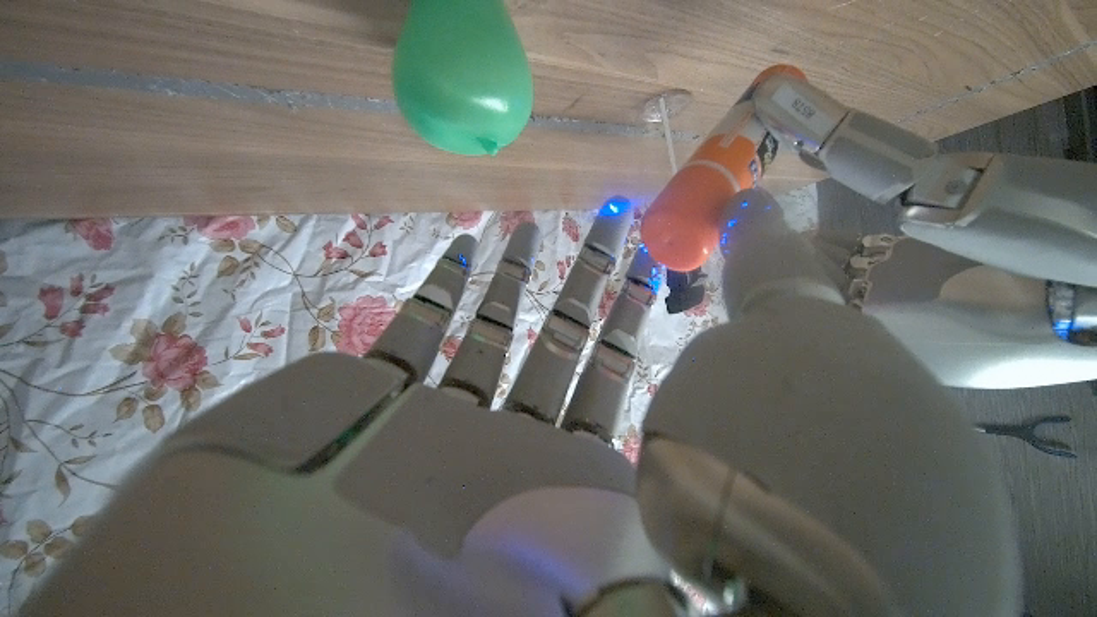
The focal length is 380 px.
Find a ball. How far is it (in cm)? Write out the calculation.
Pixel: (460, 74)
Edges: (391, 77), (532, 77)
Span in the image = 532 − 391 = 141 px
Real span ≈ 6.7 cm
Depth = focal length × real span ÷ span in the image = 380 × 6.7 ÷ 141 = 18.1 cm
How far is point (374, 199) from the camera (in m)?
0.462
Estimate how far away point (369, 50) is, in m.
0.229
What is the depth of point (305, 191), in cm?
40.5
